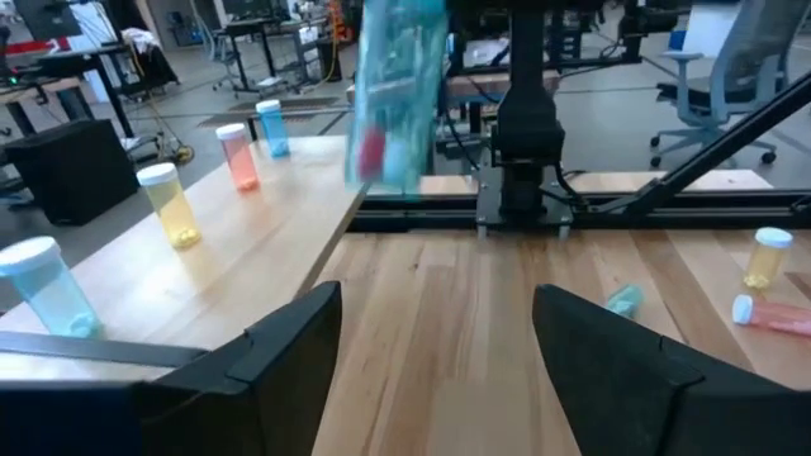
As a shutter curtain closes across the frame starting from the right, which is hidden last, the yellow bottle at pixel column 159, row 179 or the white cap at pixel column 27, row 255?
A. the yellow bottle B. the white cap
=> B. the white cap
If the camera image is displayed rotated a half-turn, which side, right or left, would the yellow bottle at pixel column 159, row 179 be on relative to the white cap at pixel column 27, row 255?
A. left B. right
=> A. left
